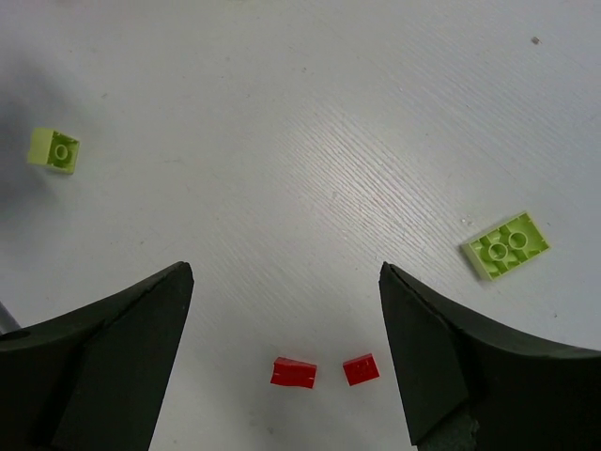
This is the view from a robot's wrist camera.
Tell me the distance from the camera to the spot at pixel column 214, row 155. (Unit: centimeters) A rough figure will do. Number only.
32

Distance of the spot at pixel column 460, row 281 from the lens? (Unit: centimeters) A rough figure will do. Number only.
28

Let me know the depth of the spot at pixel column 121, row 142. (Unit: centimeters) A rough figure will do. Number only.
33

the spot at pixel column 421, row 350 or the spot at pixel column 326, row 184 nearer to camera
spot at pixel column 421, row 350

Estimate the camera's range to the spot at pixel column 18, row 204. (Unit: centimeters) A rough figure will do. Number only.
34

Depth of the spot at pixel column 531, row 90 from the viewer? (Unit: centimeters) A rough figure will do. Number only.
29

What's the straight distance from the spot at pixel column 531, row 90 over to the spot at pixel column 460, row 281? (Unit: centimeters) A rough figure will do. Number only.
16

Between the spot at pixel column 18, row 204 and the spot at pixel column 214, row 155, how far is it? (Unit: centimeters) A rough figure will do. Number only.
20

